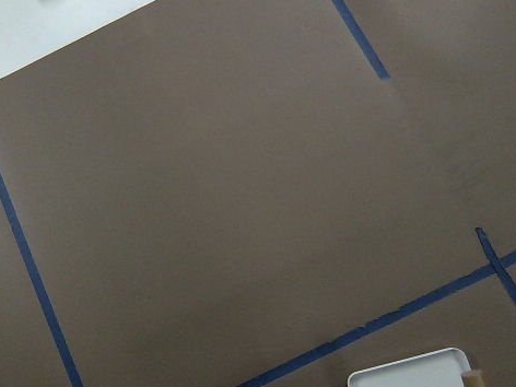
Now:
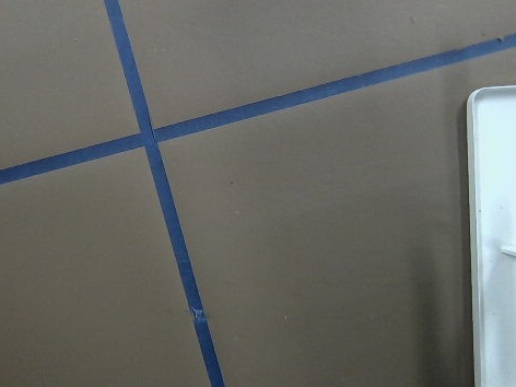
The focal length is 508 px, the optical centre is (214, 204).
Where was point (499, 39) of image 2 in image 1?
[361, 327]
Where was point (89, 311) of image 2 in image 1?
out of view
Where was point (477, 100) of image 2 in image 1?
[354, 382]
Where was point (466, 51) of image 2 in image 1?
[337, 342]
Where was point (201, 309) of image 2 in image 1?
out of view
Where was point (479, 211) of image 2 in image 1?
out of view
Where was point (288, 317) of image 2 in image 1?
out of view
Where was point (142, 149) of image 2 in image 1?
out of view
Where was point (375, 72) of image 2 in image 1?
[268, 372]
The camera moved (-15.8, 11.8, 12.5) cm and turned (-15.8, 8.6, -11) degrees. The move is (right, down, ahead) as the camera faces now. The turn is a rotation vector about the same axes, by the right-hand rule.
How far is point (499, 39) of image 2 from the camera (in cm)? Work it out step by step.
In image 1: (361, 327)
Lens distortion: small
With the camera's turn undone = (361, 327) rotated by (15.8, -8.6, 11) degrees = (267, 201)
Parallax in x = 267 - 499 = -232 px
Pixels from centre = 267 - 214 = 53 px
Depth = (focal length * move right - pixels from centre * move ahead) / parallax = (508 * (-15.8) - 53 * 12.5) / (-232) = (-8026.4 - 662.5) / (-232) = -8688.9 / (-232) = 37.5 cm
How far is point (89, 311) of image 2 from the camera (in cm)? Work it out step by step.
In image 1: out of view, so can't triangulate
Depth by eye: about 37.4 cm
